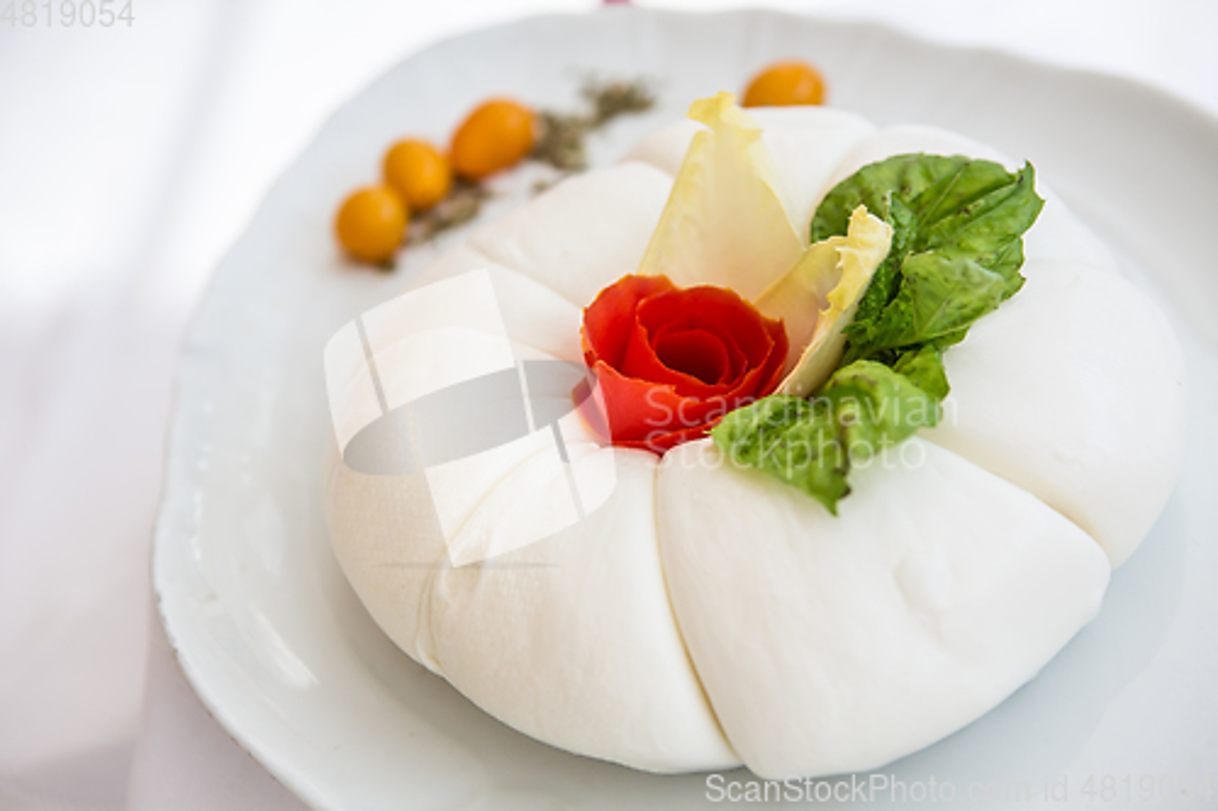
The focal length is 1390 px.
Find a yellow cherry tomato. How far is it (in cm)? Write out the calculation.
Location: (785, 86)
Opposite edges: (746, 91), (824, 81)
Size in pixels = √((824 - 746)² + (91 - 81)²) = 79 px
Actual size ≈ 2.3 cm
Depth = focal length × actual size / size in pixels = 1390 × 2.3 / 79 = 40.5 cm
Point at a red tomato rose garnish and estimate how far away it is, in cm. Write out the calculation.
Location: (678, 359)
Opposite edges: (585, 361), (785, 354)
Size in pixels = √((785 - 585)² + (361 - 354)²) = 200 px
Actual size ≈ 4.1 cm
Depth = focal length × actual size / size in pixels = 1390 × 4.1 / 200 = 28.5 cm
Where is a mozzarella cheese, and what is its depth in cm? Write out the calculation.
Location: (758, 554)
Opposite edges: (356, 590), (1182, 429)
Size in pixels = √((1182 - 356)² + (590 - 429)²) = 842 px
Actual size ≈ 16.1 cm
Depth = focal length × actual size / size in pixels = 1390 × 16.1 / 842 = 26.6 cm
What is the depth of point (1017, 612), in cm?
25.7
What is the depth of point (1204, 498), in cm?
30.8
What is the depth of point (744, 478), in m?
0.264
